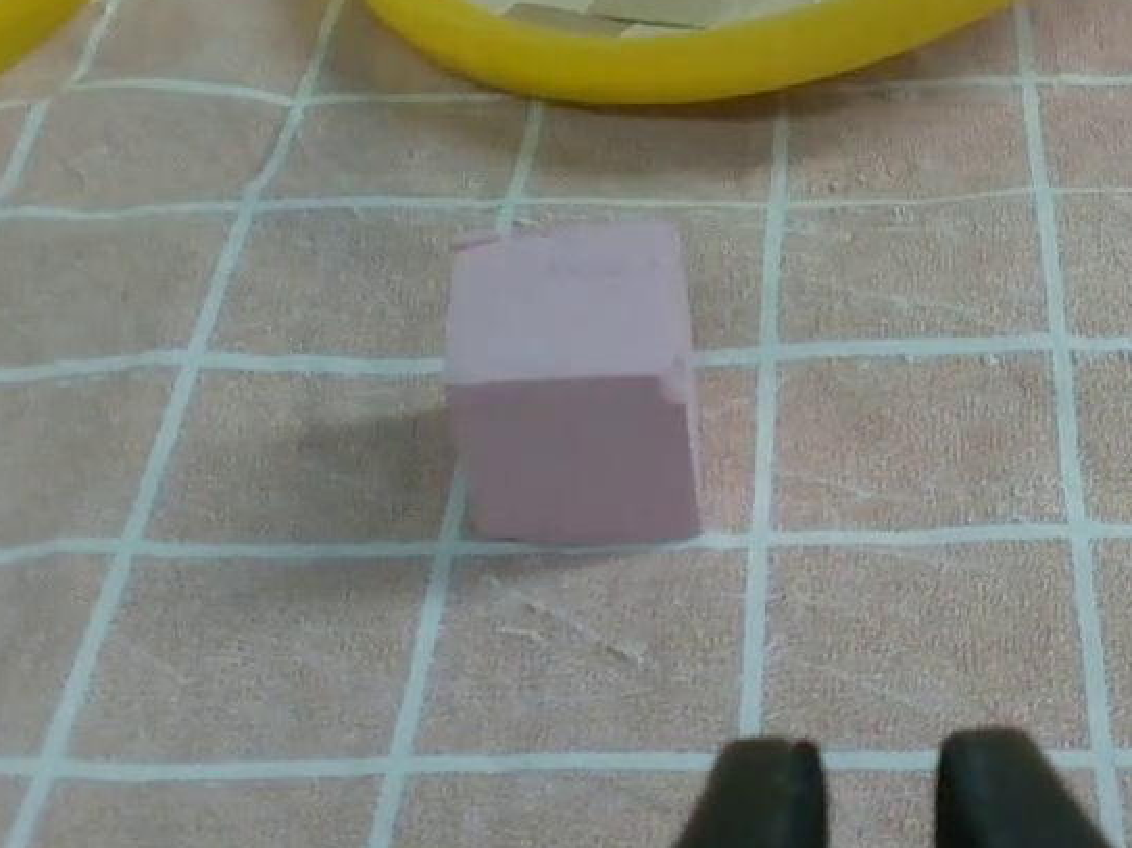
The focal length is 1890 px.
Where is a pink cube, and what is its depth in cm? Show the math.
Location: (574, 392)
Edges: (559, 231), (583, 544)
Apparent size = sqrt((583 - 559)^2 + (544 - 231)^2) = 314 px
Real size: about 4.7 cm
Depth = focal length * real size / apparent size = 1890 * 4.7 / 314 = 28.3 cm
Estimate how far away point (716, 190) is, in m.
0.348
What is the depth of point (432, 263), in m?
0.336
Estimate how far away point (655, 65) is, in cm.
35.0
